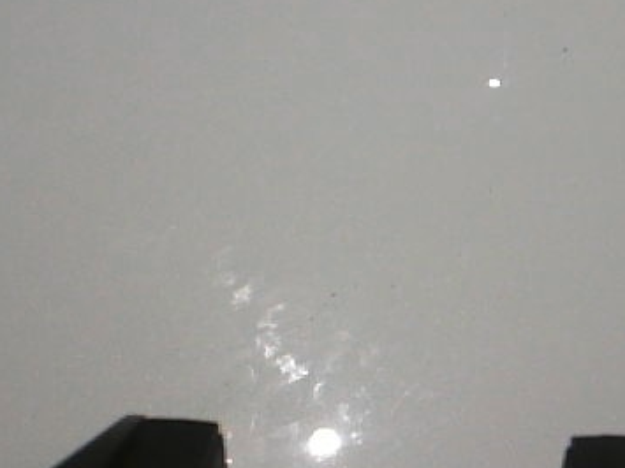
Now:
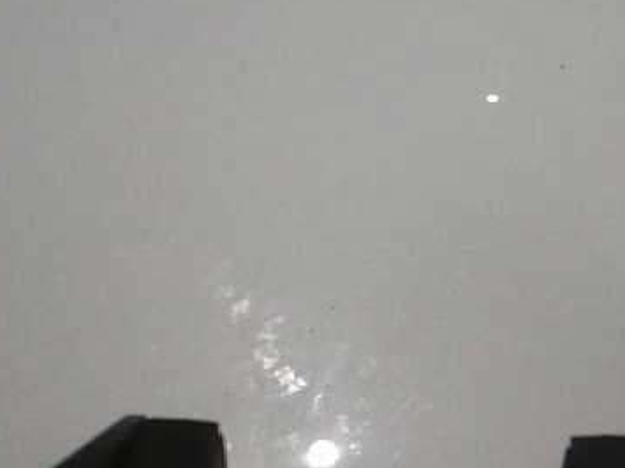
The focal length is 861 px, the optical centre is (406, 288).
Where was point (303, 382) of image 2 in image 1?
[304, 371]
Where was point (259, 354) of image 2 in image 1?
[261, 342]
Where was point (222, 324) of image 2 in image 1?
[223, 313]
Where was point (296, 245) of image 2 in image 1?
[296, 233]
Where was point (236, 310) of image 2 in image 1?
[237, 298]
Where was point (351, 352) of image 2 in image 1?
[351, 341]
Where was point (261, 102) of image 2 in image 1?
[260, 88]
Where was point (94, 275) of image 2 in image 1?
[93, 264]
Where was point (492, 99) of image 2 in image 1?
[494, 84]
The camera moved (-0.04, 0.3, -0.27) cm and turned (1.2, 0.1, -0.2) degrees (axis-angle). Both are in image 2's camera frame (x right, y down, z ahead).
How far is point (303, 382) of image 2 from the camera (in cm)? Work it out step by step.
Same point in image 1: (304, 371)
Lens distortion: small
With the camera's turn undone = (304, 371) rotated by (-1.2, -0.1, 0.2) degrees = (302, 389)
Shift in y = 389 - 382 = 7 px, too small to triangulate
Depth: about 40.4 cm
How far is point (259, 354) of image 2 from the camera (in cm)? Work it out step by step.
Same point in image 1: (261, 342)
Lens distortion: small
With the camera's turn undone = (261, 342) rotated by (-1.2, -0.1, 0.2) degrees = (259, 360)
Shift in y = 360 - 354 = 6 px, too small to triangulate
Depth: about 41.4 cm
